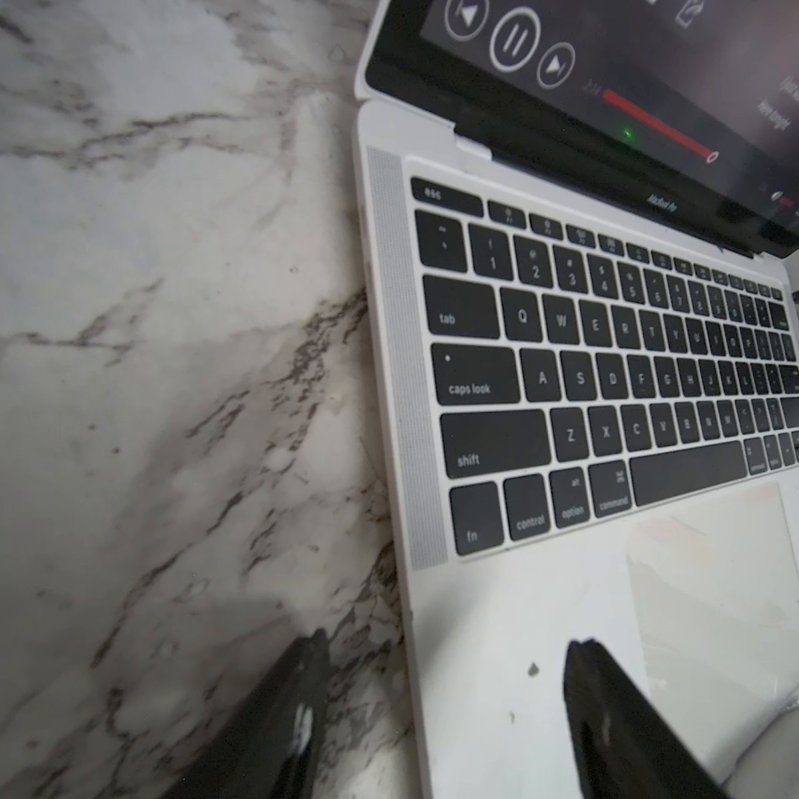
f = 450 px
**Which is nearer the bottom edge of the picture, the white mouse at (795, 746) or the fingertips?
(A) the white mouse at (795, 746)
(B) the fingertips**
A

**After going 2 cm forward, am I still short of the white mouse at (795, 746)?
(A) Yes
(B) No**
A

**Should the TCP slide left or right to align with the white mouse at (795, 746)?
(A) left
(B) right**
B

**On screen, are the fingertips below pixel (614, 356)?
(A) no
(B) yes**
B

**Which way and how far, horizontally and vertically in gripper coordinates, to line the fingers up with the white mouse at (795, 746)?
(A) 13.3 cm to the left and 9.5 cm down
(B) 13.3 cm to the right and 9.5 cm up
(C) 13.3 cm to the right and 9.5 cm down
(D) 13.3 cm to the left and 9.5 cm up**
C

